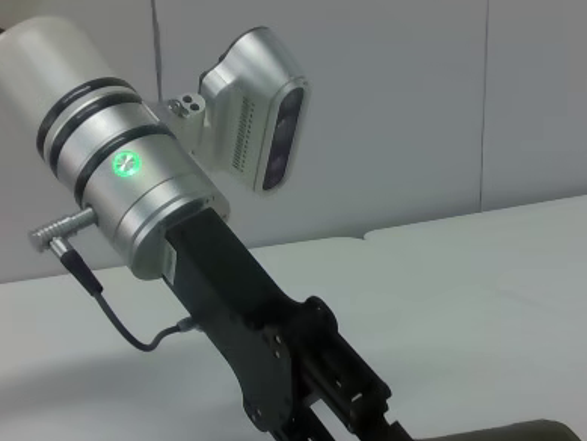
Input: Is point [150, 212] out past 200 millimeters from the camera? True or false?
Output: True
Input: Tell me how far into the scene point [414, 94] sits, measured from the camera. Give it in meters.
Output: Close to 1.066 meters.
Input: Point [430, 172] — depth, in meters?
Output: 1.104 meters from the camera.
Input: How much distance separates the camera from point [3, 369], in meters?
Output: 0.666 meters, roughly.
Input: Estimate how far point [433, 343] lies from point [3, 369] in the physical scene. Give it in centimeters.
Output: The distance is about 31.9 centimeters.
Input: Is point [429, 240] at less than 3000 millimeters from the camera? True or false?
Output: True
